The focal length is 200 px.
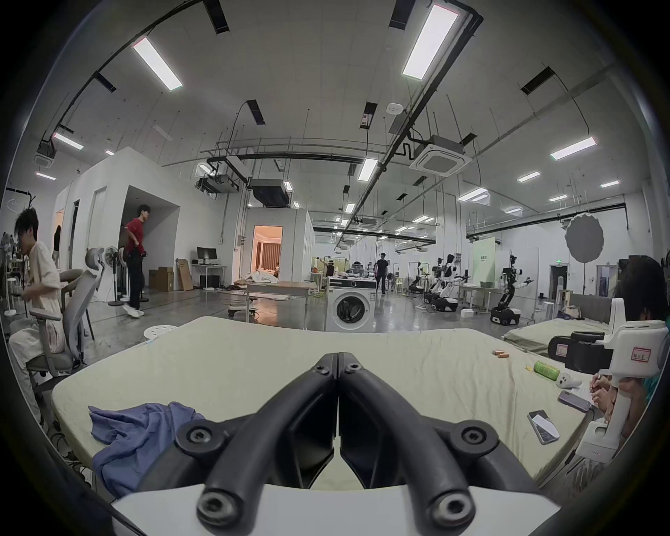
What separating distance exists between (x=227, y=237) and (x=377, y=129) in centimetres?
620.2

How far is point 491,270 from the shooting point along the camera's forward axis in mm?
4440

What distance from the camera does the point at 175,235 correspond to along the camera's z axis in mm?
4221

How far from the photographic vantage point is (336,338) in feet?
3.608

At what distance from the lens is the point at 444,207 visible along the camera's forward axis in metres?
6.965

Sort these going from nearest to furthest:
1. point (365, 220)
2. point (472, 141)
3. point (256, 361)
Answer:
point (256, 361), point (472, 141), point (365, 220)

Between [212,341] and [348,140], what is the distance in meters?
6.800

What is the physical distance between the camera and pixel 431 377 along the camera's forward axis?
2.145 feet

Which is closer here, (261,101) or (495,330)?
(495,330)

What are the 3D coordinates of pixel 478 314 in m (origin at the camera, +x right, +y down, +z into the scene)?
(3.887, 1.249, 4.405)

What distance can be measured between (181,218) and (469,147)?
928.8 cm

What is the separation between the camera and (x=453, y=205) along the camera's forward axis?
695.3 cm

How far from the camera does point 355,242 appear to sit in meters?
8.478

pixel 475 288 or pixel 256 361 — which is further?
pixel 475 288

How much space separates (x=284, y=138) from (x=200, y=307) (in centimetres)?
592.1

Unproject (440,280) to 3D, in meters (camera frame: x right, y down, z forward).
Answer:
(3.155, 0.348, 5.424)

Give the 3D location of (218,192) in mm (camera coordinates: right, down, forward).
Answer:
(-4190, -2737, 5960)

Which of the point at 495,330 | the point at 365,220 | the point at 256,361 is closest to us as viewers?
the point at 256,361

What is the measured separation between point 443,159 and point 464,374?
4.089 metres

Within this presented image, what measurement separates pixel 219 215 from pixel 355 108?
18.714 feet

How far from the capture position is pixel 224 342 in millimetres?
828

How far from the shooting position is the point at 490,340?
100.8 cm

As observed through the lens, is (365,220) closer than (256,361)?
No
